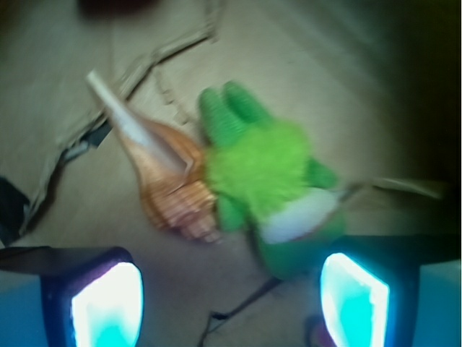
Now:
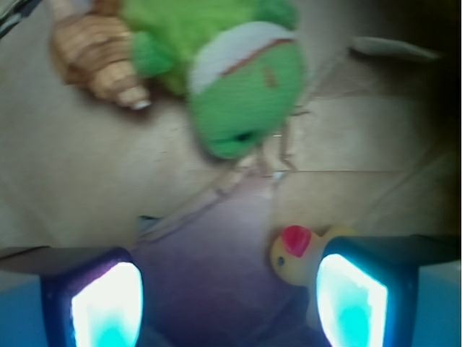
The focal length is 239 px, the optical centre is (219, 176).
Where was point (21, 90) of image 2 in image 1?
[108, 217]
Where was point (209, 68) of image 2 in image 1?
[280, 232]
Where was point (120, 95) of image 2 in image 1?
[203, 238]
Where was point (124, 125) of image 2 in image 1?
[197, 244]
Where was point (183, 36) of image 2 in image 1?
[260, 209]
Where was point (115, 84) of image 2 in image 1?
[201, 234]
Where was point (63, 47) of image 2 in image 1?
[163, 210]
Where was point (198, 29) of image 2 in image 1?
[272, 204]
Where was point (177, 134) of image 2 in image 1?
[238, 249]
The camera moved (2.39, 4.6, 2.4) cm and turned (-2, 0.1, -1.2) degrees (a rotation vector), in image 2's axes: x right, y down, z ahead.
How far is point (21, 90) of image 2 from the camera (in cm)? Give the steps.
Match in image 1: (108, 217)
Lens distortion: too large to triangulate
Estimated depth ~ 8.2 cm
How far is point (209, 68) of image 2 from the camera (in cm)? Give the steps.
Match in image 1: (280, 232)
Lens distortion: small
With the camera's turn undone = (280, 232) rotated by (2, -0.1, 1.2) degrees = (278, 224)
Shift in y = 224 - 68 = 156 px
Pixels from centre = 224 - 176 = 48 px
Depth = (focal length * move down - pixels from centre * move ahead) / shift = (239 * 4.6 - 48 * 2.4) / 156 = (1099.4 - 115.2) / 156 = 984.2 / 156 = 6.3 cm
